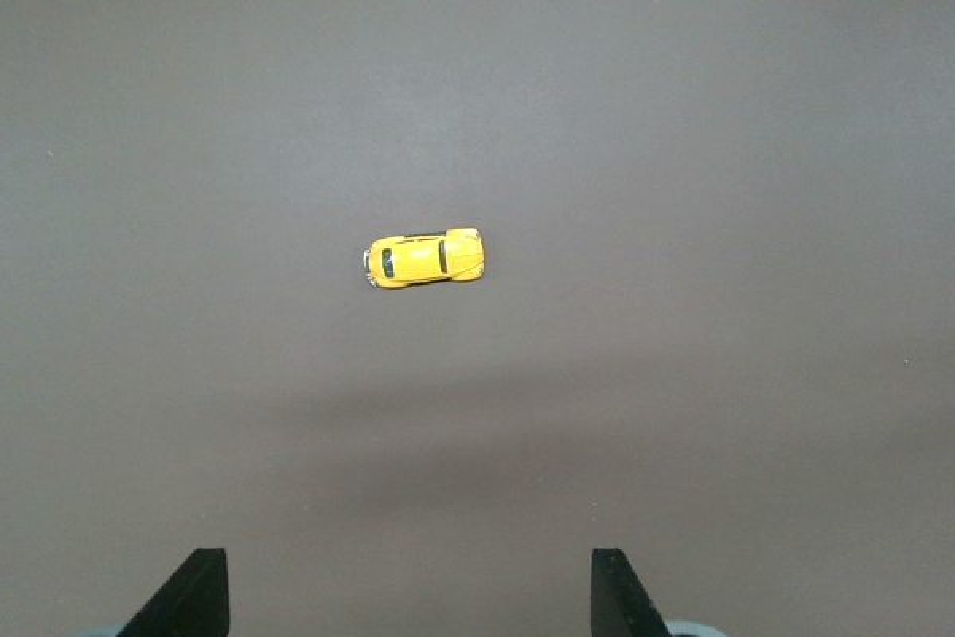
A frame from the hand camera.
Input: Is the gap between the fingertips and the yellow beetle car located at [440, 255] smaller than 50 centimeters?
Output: Yes
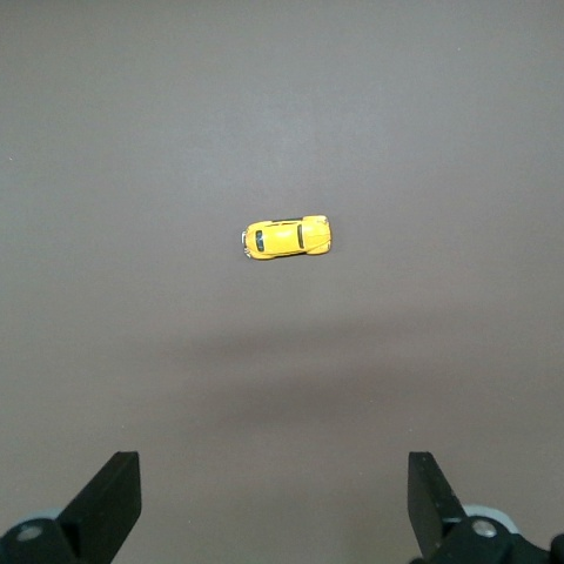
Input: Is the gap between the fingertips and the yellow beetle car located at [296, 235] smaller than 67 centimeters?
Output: Yes
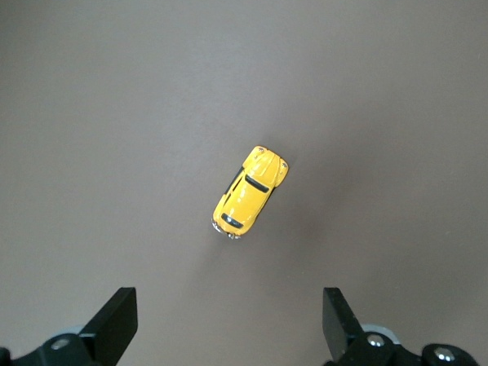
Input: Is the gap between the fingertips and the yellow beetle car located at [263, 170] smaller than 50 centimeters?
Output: Yes
